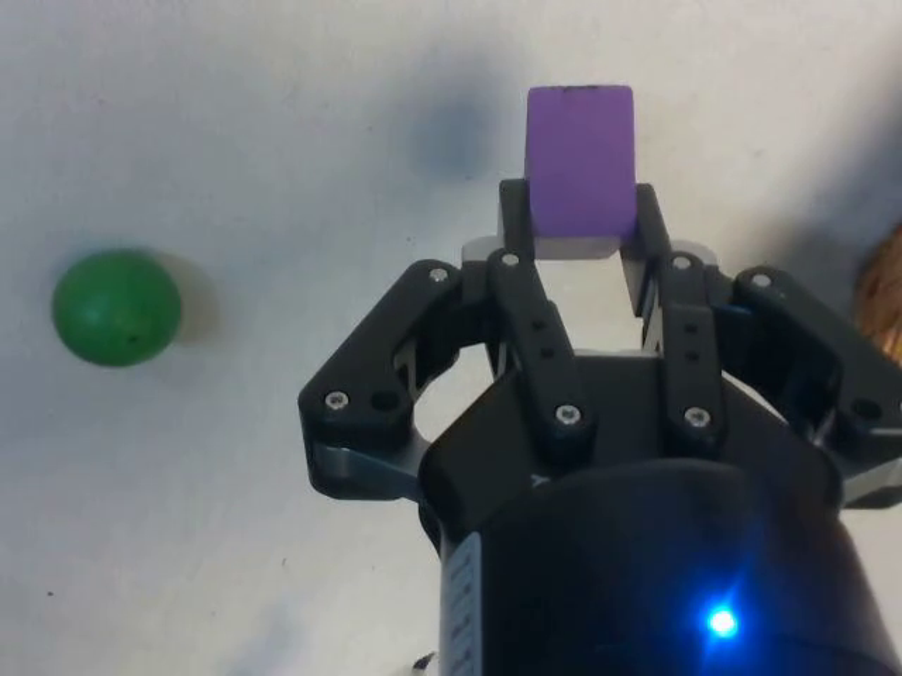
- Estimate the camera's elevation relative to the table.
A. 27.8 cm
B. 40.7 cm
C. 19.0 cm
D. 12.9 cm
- A
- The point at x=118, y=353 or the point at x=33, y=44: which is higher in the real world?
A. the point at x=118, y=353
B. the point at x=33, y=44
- A
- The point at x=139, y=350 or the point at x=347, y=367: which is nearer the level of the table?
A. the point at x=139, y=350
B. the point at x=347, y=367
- A
